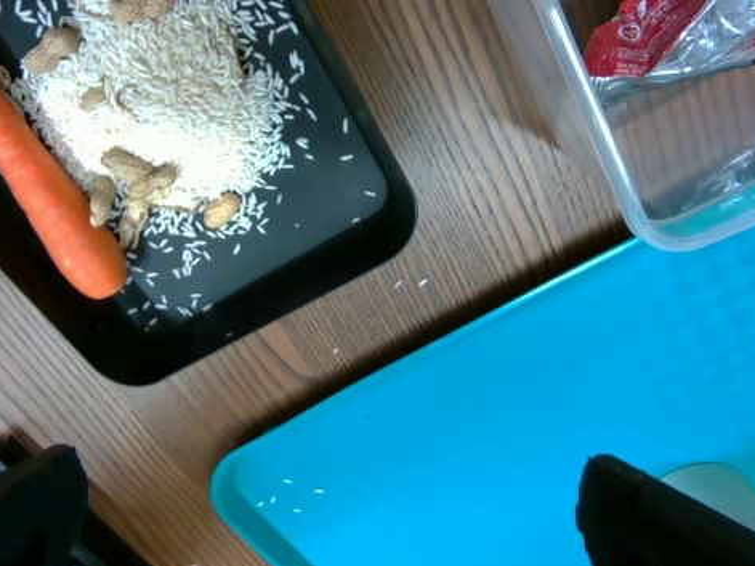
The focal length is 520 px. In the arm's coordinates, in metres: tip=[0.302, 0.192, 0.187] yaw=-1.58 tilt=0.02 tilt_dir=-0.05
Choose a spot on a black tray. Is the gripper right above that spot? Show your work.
Black tray: pixel (294, 262)
Where the gripper would land: (332, 195)
Offset right in the image ≈ -0.021 m
Offset up in the image ≈ -0.038 m
Image right, in the arm's axes = (cos(yaw), sin(yaw)) = (cos(-1.58), sin(-1.58)) = (-0.009, -1.000)
Image up, in the arm's axes = (-sin(yaw), cos(yaw)) = (1.000, -0.009)
Move = offset right × image right + offset up × image up = -0.021 × (-0.009, -1.000) + (-0.038) × (1.000, -0.009) = (-0.038, 0.021) m
New position = tip + move = (0.302, 0.192) + (-0.038, 0.021) = (0.264, 0.213) m
Distance to move = √((-0.038)² + 0.021²) = 0.043 m
Lined up (within 0.02 m)? 0.043 ≥ 0.02, so no
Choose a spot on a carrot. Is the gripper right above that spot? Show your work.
Carrot: pixel (80, 246)
Where the gripper would land: (332, 195)
Offset right in the image ≈ -0.123 m
Offset up in the image ≈ -0.020 m
Image right, in the arm's axes = (cos(yaw), sin(yaw)) = (cos(-1.58), sin(-1.58)) = (-0.009, -1.000)
Image up, in the arm's axes = (-sin(yaw), cos(yaw)) = (1.000, -0.009)
Move = offset right × image right + offset up × image up = -0.123 × (-0.009, -1.000) + (-0.020) × (1.000, -0.009) = (-0.019, 0.123) m
New position = tip + move = (0.302, 0.192) + (-0.019, 0.123) = (0.283, 0.315) m
Distance to move = √((-0.019)² + 0.123²) = 0.124 m
Lined up (within 0.02 m)? 0.124 ≥ 0.02, so no
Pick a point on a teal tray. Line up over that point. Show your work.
Teal tray: pixel (661, 361)
Where the gripper would land: (332, 195)
Offset right in the image ≈ 0.200 m
Offset up in the image ≈ -0.098 m
Image right, in the arm's axes = (cos(yaw), sin(yaw)) = (cos(-1.58), sin(-1.58)) = (-0.009, -1.000)
Image up, in the arm's axes = (-sin(yaw), cos(yaw)) = (1.000, -0.009)
Move = offset right × image right + offset up × image up = 0.200 × (-0.009, -1.000) + (-0.098) × (1.000, -0.009) = (-0.100, -0.199) m
New position = tip + move = (0.302, 0.192) + (-0.100, -0.199) = (0.202, -0.007) m
Distance to move = √((-0.100)² + (-0.199)²) = 0.223 m
Lined up before the move (within 0.02 m)? 0.223 ≥ 0.02, so no
